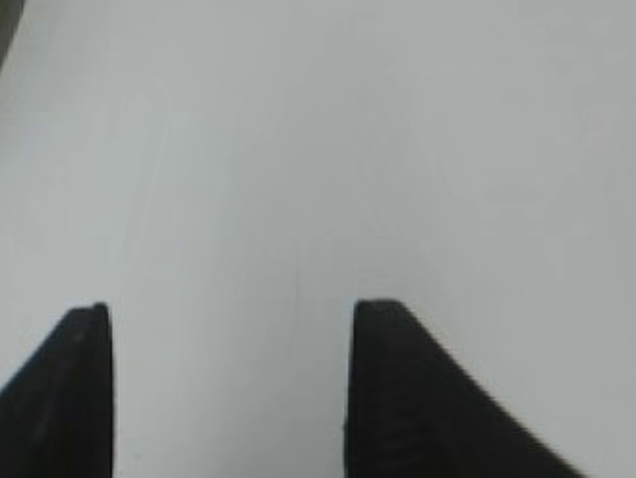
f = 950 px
[INFO] point x=524, y=277 camera depth: 0.380 m
[INFO] lens-to-point x=209, y=173 distance: 0.396 m
[INFO] sensor-to-point x=522, y=262 distance: 0.384 m
[INFO] point x=615, y=74 z-depth: 0.437 m
[INFO] nearer item, point x=490, y=440 vs point x=207, y=422: Point x=490, y=440
[INFO] point x=635, y=353 camera distance: 0.367 m
